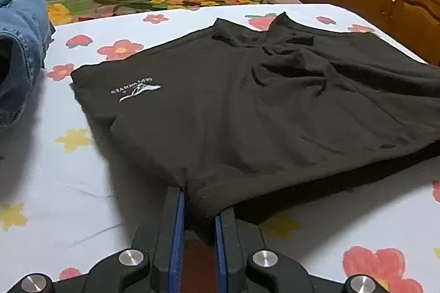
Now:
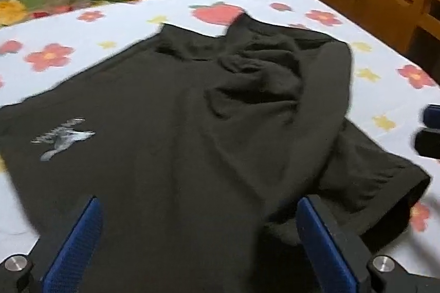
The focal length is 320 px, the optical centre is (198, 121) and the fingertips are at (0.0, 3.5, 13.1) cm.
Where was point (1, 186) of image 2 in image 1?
[89, 156]
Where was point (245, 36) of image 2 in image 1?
[284, 32]
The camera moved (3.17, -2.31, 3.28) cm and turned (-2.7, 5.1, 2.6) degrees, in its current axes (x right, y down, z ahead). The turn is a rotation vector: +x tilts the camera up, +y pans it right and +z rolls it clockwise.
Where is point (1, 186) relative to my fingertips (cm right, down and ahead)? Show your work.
In image 1: (89, 156)
Lens distortion: too large to triangulate
Depth by eye ≈ 17.6 cm
Right of the camera ≈ -12.8 cm
Down from the camera ≈ 4.2 cm
From the fingertips = (right, down, depth) − fingertips = (-12.8, 4.2, 17.6) − (0.0, 3.5, 13.1) = (-12.8, 0.7, 4.5) cm
Between the fingers? no
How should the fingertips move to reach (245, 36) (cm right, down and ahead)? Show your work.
In image 1: (284, 32)
Lens distortion: too large to triangulate
Depth by eye ≈ 32.2 cm
Right of the camera ≈ 4.9 cm
Down from the camera ≈ -8.8 cm
From the fingertips = (right, down, depth) − fingertips = (4.9, -8.8, 32.2) − (0.0, 3.5, 13.1) = (4.9, -12.3, 19.1) cm
Between the fingers? no
